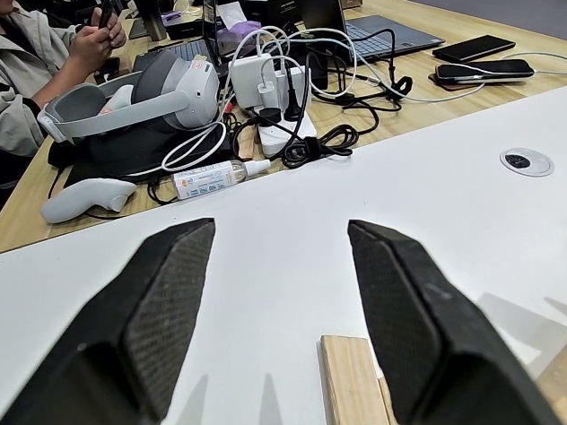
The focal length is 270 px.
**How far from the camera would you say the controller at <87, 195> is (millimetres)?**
376

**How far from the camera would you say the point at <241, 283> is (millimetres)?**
291

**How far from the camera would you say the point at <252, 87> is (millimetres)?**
477

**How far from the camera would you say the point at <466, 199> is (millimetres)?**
332

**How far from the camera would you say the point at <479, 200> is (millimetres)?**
328

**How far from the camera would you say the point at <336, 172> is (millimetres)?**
395

